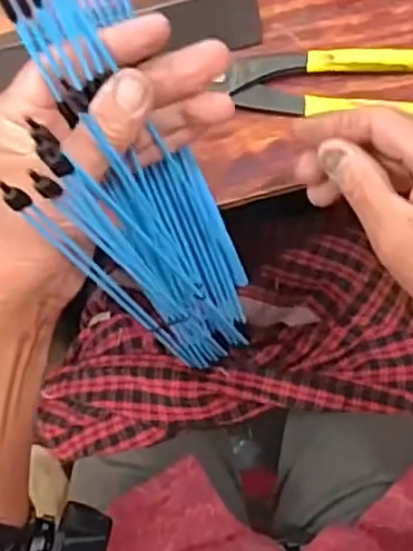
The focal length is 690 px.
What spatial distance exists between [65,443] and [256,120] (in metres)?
0.348

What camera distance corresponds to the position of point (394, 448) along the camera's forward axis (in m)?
0.574

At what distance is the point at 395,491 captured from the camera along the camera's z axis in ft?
1.825

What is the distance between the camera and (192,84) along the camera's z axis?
310 mm

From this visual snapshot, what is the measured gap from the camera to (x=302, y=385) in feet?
1.906

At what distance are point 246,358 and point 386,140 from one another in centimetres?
30.7

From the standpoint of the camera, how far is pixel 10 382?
340 millimetres

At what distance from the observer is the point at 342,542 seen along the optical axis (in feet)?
1.648

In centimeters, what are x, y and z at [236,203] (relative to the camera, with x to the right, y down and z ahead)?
(2.0, -4.6, 43.4)

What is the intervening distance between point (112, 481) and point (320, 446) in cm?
18.1

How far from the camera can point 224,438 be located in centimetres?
64.2

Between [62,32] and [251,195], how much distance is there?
0.589ft

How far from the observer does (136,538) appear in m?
0.567

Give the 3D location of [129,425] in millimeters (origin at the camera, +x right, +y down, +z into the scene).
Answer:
(-63, 125, 594)

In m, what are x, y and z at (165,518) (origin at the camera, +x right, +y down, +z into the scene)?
(-0.032, 0.197, 0.578)

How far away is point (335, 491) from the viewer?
595 mm
